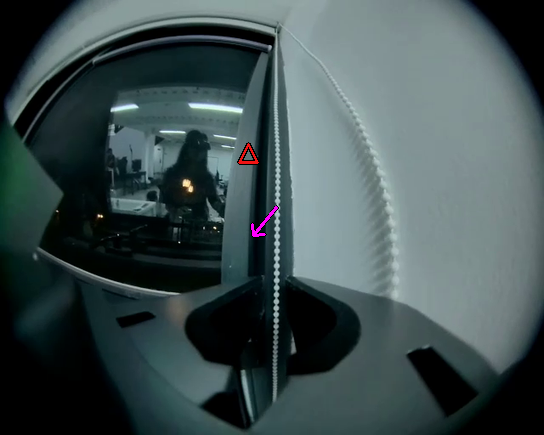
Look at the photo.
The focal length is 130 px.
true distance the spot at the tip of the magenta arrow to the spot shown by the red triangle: 10.0 centimeters
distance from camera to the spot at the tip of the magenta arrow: 13.5 centimeters
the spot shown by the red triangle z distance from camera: 14.8 centimeters
